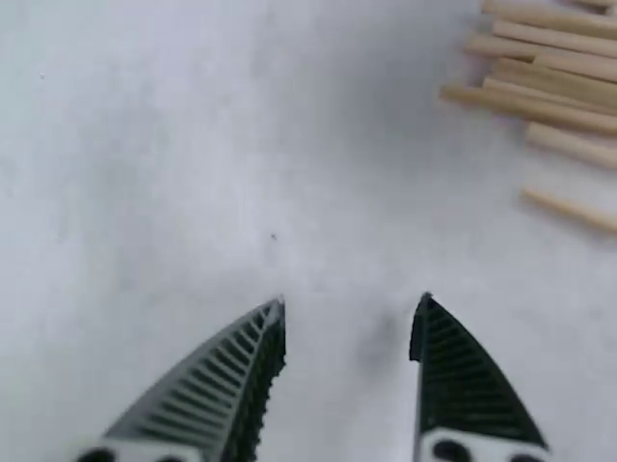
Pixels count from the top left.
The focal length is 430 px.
Looking at this photo, what's the depth of the surface at (576, 400)? Tell me briefly.
=> 12.1 cm.
Between the surface at (528, 169) and the pale wooden chopsticks at (549, 86), what's the distance? Tell me briefly.
=> approx 2.6 cm
In this picture, how far from the camera is the surface at (130, 186)? Tell me briefly.
=> 16.9 cm, roughly.
